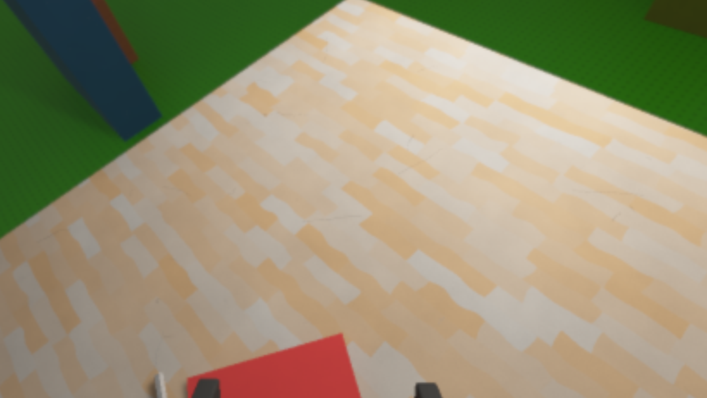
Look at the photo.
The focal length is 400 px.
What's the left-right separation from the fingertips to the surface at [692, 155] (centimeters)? right by 20.2 cm
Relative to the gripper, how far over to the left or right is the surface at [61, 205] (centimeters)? left by 17.5 cm
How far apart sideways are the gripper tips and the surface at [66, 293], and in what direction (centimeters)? left by 14.6 cm
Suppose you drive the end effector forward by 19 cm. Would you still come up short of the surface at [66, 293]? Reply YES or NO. NO
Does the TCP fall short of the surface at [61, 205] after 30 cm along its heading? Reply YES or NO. NO
